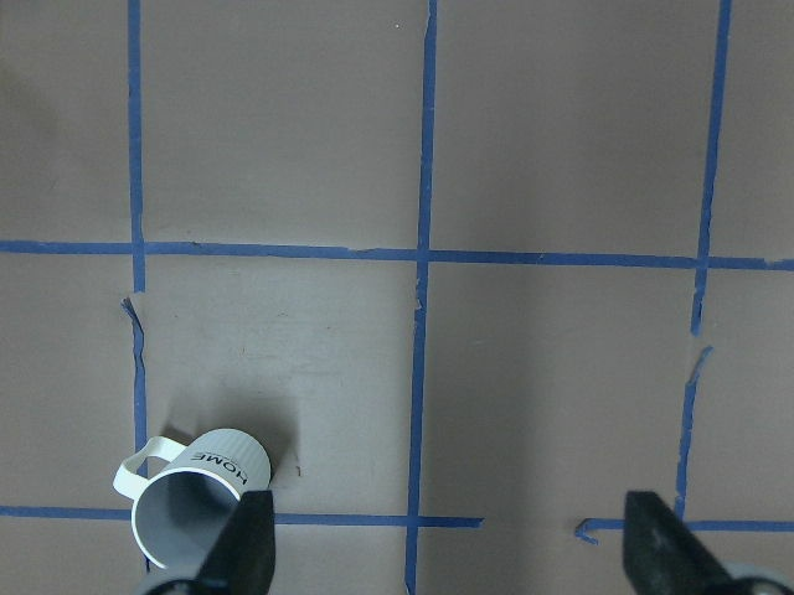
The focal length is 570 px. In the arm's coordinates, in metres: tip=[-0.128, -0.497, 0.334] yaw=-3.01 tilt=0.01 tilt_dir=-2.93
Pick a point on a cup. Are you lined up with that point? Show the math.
Cup: pixel (182, 507)
Going straight down, the gripper lands at: (410, 324)
Error right in the image ≈ -0.190 m
Error up in the image ≈ -0.144 m
Image right, in the arm's axes = (cos(yaw), sin(yaw)) = (cos(-3.01), sin(-3.01)) = (-0.991, -0.131)
Image up, in the arm's axes = (-sin(yaw), cos(yaw)) = (0.131, -0.991)
Move = error right * image right + error up * image up = -0.190 * (-0.991, -0.131) + (-0.144) * (0.131, -0.991) = (0.169, 0.168) m
Goal = tip + move = (-0.128, -0.497) + (0.169, 0.168) = (0.041, -0.329) m
Length of the move = sqrt(0.169^2 + 0.168^2) = 0.238 m
Lined up (within 0.02 m)? 0.238 >= 0.02, so no
